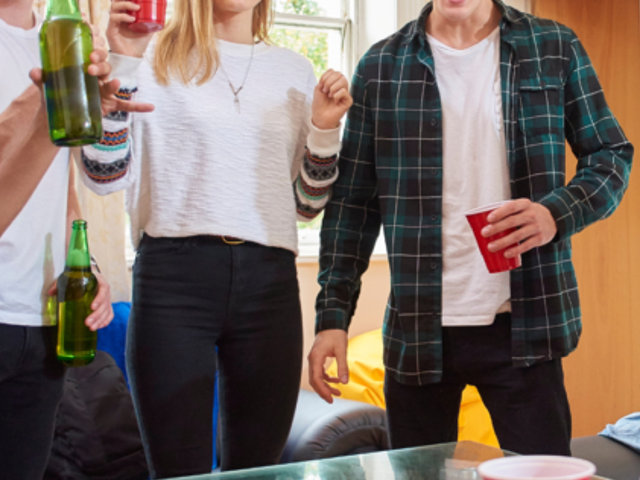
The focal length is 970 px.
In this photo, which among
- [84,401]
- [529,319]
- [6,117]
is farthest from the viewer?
[84,401]

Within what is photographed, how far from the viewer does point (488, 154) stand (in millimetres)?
1121

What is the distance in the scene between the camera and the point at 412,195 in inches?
44.2

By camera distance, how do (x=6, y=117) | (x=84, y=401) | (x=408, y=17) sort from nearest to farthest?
(x=6, y=117) → (x=84, y=401) → (x=408, y=17)

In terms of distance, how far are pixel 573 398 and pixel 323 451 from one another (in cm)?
70

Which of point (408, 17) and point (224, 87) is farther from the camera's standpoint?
point (408, 17)

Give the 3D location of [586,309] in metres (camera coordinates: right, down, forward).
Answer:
(0.72, 0.19, 2.55)

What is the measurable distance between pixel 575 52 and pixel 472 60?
12cm

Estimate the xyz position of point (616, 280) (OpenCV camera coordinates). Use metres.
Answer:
(0.80, 0.11, 2.53)

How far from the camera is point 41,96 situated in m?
0.90

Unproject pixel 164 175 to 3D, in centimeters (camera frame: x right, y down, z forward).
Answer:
(-17, -7, 116)

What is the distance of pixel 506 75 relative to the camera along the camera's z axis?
44.0 inches

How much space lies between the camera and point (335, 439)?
2.01 m

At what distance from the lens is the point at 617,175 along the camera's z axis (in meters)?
1.09

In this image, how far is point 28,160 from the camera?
0.90 metres

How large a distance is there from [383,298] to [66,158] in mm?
1646

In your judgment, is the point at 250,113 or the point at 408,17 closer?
the point at 250,113

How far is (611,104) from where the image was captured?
272cm

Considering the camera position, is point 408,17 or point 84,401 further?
point 408,17

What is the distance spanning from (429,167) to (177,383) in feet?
1.25

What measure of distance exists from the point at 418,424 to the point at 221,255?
0.31 meters

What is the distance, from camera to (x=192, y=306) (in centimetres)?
114

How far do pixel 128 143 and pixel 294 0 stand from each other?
5.78 feet
